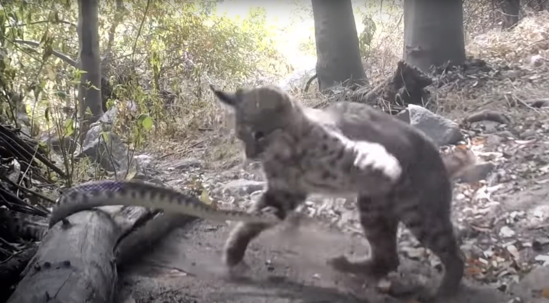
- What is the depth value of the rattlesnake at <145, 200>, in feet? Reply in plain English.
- It's roughly 8.4 feet from the lens.
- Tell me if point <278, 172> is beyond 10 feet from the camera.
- no
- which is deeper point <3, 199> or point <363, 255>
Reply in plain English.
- Farther: point <3, 199>
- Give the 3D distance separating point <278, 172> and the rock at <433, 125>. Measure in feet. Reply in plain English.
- About 1.8 feet apart.
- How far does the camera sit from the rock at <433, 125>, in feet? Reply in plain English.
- Maybe 8.7 feet.
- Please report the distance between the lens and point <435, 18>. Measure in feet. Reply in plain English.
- I'd estimate 8.9 feet.
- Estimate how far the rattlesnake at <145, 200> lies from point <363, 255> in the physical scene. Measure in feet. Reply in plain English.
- Roughly 2.3 feet.
